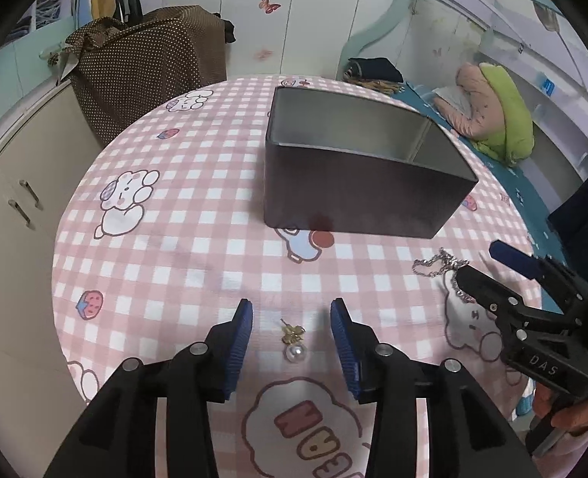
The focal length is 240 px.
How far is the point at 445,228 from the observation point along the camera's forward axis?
18.8 centimetres

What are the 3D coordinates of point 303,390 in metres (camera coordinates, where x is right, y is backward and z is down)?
(0.005, -0.109, 0.081)

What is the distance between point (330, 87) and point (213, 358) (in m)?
0.424

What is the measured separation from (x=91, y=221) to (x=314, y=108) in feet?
0.723

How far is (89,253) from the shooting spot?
5.33 inches

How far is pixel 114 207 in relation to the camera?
0.534 ft

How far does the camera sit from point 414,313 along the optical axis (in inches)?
5.50

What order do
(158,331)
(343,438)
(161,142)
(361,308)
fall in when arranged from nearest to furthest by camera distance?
(343,438) < (158,331) < (361,308) < (161,142)

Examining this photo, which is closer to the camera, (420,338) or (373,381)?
(373,381)

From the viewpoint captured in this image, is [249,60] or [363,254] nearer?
[363,254]

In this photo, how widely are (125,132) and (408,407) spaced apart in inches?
14.62

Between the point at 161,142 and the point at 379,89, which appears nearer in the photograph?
the point at 161,142

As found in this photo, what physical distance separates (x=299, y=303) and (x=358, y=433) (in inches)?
3.42

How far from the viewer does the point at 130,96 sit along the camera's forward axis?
1.848 feet

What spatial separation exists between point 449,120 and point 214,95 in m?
1.451

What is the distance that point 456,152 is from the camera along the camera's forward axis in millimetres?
145

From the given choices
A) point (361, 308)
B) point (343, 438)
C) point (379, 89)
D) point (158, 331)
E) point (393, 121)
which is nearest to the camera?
point (343, 438)

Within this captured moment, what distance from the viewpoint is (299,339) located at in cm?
12.5

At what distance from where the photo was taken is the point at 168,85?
22.29 inches

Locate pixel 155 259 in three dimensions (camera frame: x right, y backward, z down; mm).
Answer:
(-95, -142, 13)

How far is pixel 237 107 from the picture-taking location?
0.273 meters

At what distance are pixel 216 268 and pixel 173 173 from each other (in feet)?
0.361

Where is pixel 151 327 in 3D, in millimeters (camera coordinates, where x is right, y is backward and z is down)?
(-86, -116, 52)
